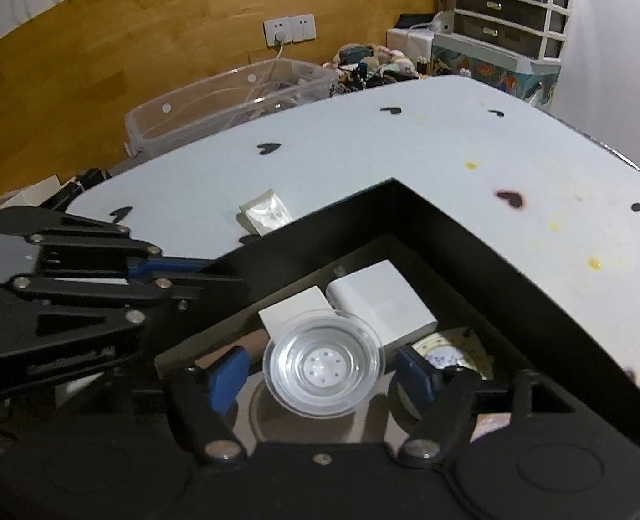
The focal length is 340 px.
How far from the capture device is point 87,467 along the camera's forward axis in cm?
4.2

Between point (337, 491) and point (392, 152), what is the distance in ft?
1.154

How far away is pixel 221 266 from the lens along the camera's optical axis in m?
0.166

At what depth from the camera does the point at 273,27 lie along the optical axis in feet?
2.812

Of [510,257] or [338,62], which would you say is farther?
[338,62]

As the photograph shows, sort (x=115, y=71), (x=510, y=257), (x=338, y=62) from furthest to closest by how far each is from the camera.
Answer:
1. (x=338, y=62)
2. (x=115, y=71)
3. (x=510, y=257)

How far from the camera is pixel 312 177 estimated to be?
32.9cm

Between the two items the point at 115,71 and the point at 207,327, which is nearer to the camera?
the point at 207,327

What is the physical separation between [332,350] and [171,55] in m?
0.968

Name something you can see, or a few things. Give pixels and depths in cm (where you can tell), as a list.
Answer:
- black box [477,243]: 15.9 cm
- clear dish [323,369]

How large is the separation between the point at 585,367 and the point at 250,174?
0.330 metres

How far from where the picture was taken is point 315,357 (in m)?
0.164

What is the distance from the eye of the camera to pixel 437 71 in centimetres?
94.5

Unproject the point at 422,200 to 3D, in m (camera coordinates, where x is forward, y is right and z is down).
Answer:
(0.182, 0.057, -0.034)

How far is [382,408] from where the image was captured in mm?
171

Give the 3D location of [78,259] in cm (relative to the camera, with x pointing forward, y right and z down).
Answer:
(12.9, -11.2, -0.1)

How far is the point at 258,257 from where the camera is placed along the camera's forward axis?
0.177 metres

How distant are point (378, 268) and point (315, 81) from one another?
47.0cm
